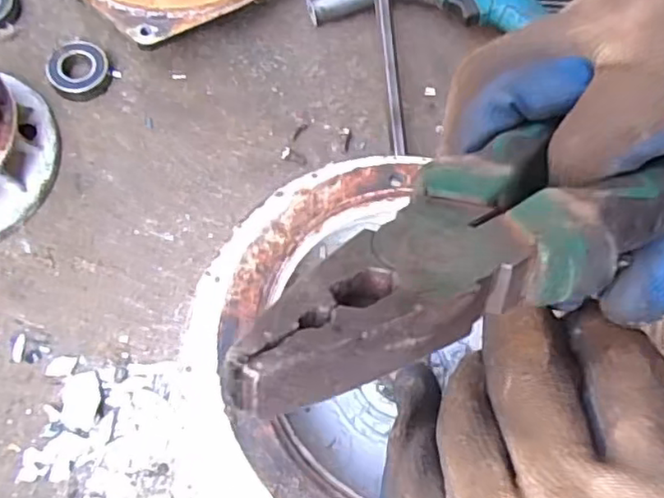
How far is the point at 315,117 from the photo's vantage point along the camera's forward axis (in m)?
0.567

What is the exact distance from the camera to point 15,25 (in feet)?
1.887

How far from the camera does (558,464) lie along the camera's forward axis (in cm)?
16.0

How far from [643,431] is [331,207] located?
121mm

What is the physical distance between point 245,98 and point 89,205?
6.33 inches

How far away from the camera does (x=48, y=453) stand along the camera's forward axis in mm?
453

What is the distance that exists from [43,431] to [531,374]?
15.55 inches

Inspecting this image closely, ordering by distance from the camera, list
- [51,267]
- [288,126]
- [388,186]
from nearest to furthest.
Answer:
1. [388,186]
2. [51,267]
3. [288,126]

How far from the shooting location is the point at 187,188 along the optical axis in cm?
53.4

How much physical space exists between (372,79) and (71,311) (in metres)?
0.324

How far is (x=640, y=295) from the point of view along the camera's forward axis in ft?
0.588

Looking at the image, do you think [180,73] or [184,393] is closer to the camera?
[184,393]

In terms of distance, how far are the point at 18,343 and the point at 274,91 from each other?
291mm

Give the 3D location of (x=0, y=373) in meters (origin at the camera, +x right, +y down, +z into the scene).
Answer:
(-0.242, 0.091, 0.472)

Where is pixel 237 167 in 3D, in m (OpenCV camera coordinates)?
(-0.080, -0.069, 0.545)

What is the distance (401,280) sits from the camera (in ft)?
0.402

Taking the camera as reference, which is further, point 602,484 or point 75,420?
point 75,420

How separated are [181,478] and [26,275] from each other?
0.364 meters

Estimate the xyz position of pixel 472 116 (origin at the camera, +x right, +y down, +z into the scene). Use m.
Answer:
(0.040, -0.038, 0.186)

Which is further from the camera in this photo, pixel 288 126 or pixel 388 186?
pixel 288 126

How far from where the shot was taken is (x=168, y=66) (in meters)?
0.573

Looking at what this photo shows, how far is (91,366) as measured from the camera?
47.7 centimetres

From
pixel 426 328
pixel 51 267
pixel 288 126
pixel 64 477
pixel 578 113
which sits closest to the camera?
pixel 426 328
